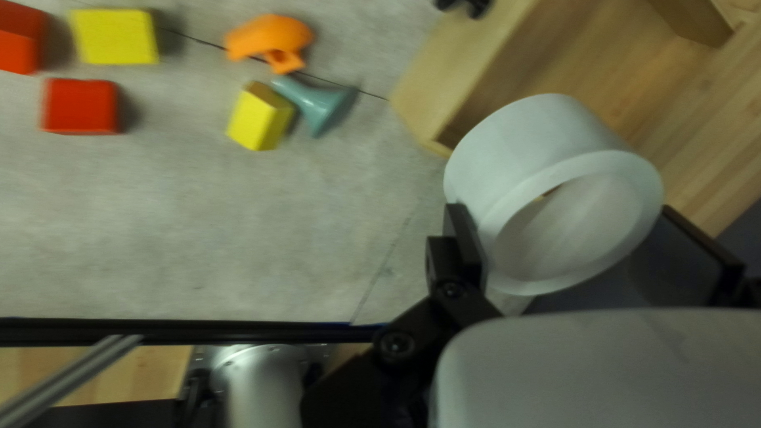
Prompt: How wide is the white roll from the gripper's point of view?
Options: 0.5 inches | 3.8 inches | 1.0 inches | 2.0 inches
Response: 2.0 inches

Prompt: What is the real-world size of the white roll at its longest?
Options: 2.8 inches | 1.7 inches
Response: 2.8 inches

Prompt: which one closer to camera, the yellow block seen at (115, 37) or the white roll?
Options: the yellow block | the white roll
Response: the white roll

